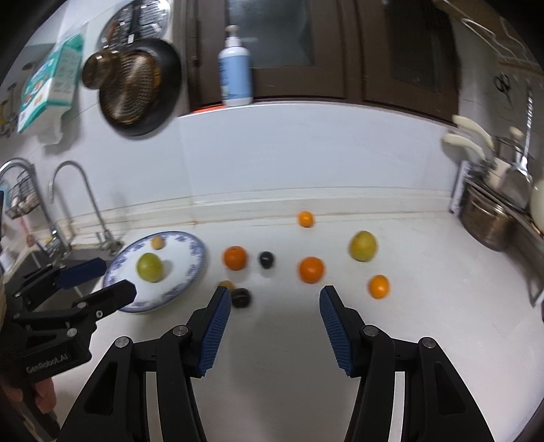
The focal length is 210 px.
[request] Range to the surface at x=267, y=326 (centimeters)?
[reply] 24.6 centimeters
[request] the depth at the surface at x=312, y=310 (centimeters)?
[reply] 26.3 centimeters
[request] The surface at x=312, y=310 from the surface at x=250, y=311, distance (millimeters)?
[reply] 82 millimeters
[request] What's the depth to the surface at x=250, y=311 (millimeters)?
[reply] 267 millimeters
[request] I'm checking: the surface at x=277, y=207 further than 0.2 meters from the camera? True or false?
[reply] true
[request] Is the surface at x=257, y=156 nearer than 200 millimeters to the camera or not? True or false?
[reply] false
